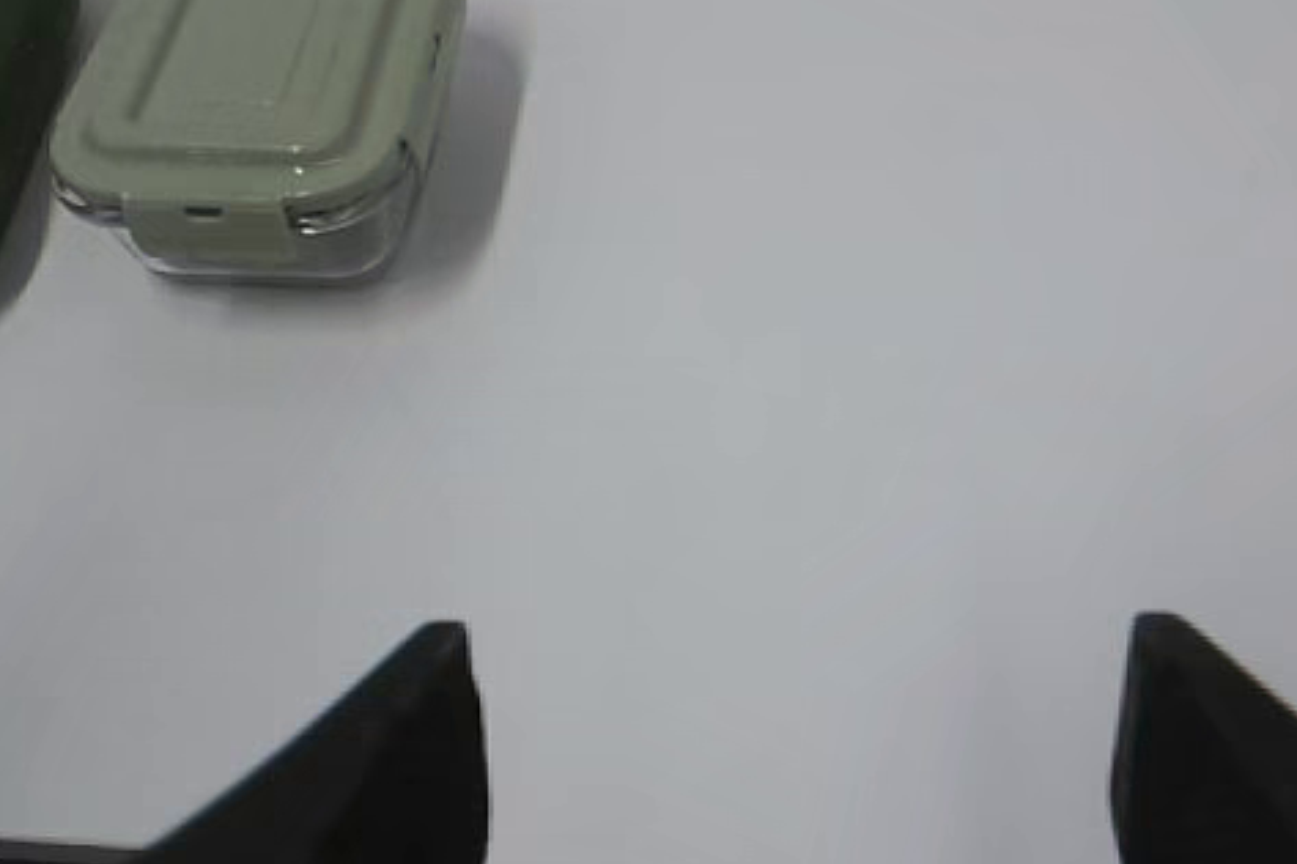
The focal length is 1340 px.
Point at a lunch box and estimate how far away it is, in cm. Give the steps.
Location: (267, 86)
Edge pixels: (91, 49), (439, 127)
Size in pixels = √((439 - 91)² + (127 - 49)²) = 357 px
Real size ≈ 11.0 cm
Distance = focal length · real size / size in pixels = 1340 · 11.0 / 357 = 41.3 cm
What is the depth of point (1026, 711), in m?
0.362
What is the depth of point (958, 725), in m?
0.359
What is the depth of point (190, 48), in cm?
42.2
